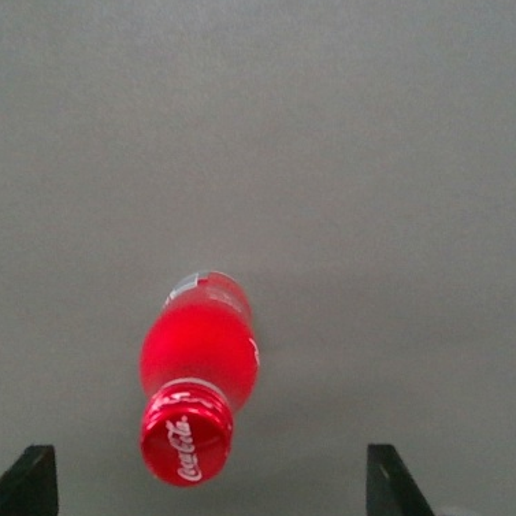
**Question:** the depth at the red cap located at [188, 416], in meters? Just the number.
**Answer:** 0.144

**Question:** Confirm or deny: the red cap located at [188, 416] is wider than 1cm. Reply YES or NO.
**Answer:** YES

